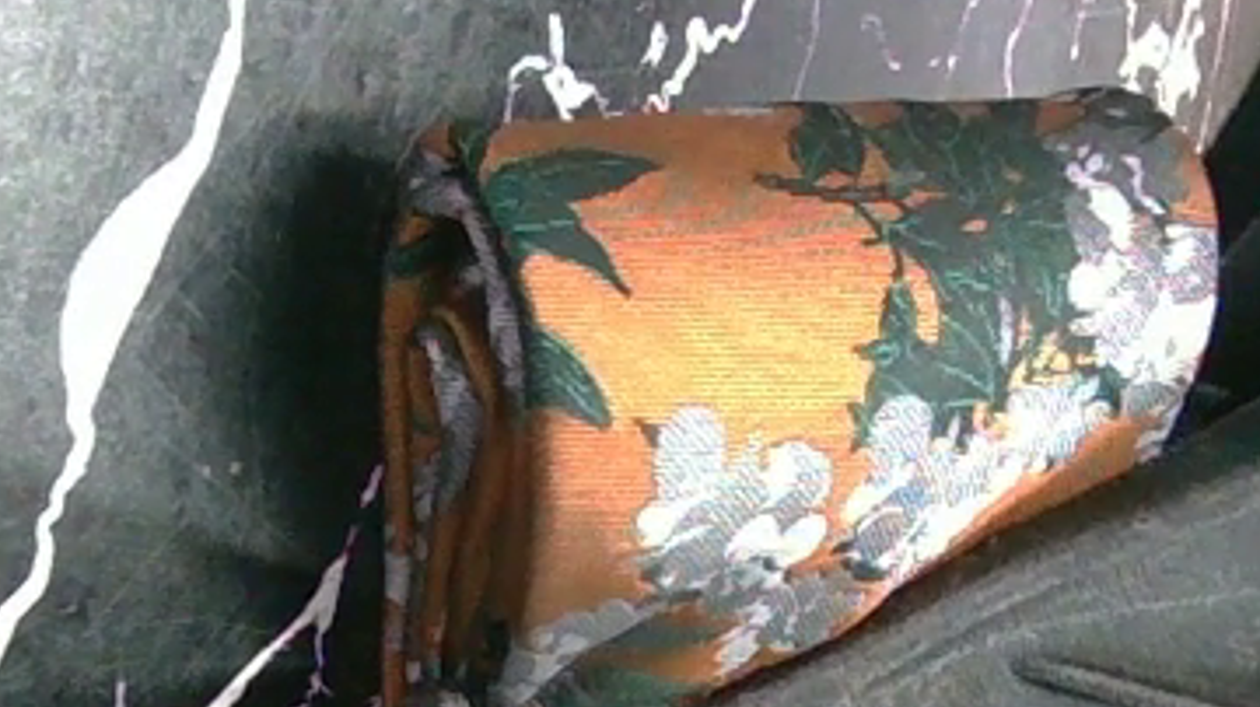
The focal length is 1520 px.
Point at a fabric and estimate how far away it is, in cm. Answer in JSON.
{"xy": [799, 334], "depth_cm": 12.4}
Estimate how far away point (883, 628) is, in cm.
14.1
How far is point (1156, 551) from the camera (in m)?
0.140
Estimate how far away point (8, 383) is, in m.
0.113
